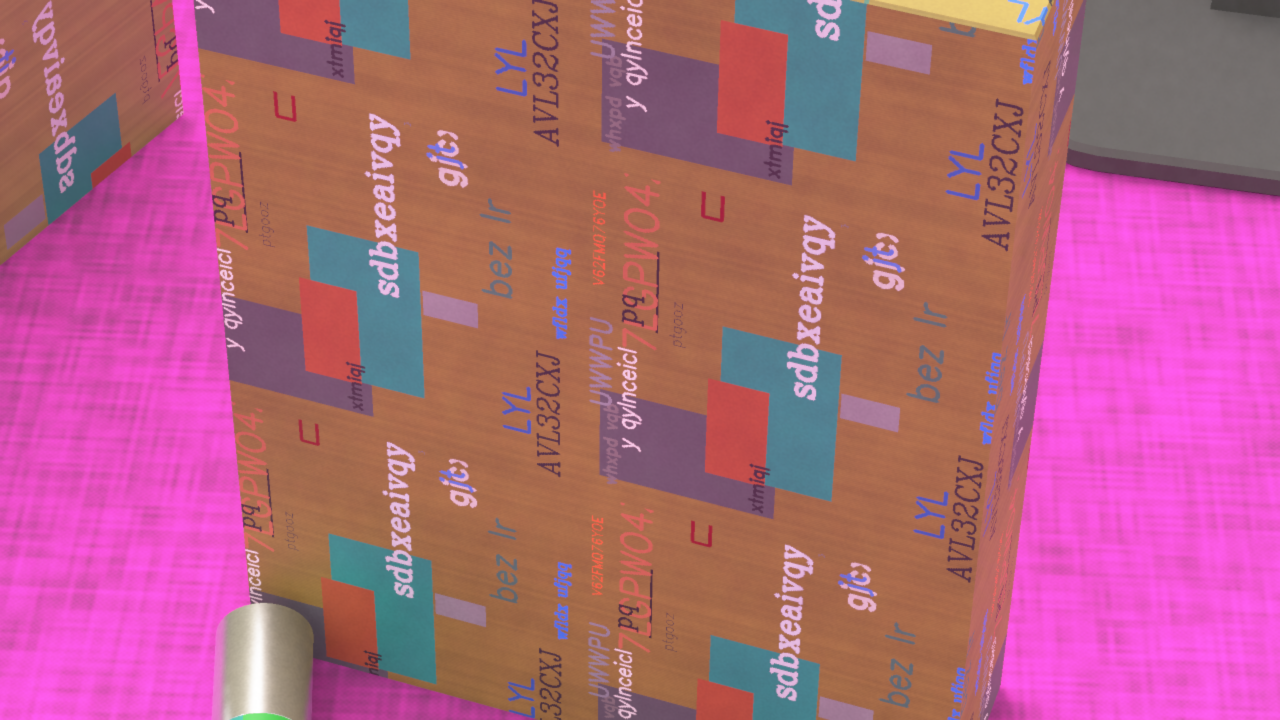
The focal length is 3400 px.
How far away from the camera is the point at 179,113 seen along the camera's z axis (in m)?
1.090

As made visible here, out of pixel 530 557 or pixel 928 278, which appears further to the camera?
pixel 530 557

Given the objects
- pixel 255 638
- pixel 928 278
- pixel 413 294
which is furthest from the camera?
pixel 255 638

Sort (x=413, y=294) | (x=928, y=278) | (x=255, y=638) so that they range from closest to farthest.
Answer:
(x=928, y=278)
(x=413, y=294)
(x=255, y=638)

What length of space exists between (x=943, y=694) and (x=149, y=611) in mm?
228

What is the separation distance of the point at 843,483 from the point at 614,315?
0.224 feet

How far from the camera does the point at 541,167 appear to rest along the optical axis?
0.775 m

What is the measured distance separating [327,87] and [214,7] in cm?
3.1

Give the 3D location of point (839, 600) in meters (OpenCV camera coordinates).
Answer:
(0.049, 0.059, 0.835)

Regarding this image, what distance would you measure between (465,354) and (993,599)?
14.9 cm

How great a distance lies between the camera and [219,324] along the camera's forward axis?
1020mm

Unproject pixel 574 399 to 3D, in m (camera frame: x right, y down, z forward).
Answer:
(-0.016, 0.010, 0.820)

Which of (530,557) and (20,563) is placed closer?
(530,557)

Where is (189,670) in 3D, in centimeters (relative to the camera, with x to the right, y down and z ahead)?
(-12.2, 8.4, 91.7)

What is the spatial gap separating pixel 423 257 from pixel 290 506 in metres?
0.105

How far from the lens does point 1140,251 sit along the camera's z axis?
1.050 m

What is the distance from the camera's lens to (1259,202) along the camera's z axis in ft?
3.503

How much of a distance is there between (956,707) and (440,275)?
16.9 cm

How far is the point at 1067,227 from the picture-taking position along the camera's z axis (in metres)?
1.058

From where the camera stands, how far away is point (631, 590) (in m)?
0.858

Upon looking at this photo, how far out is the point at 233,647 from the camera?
2.922ft

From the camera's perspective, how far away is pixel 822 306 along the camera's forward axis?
0.773 m
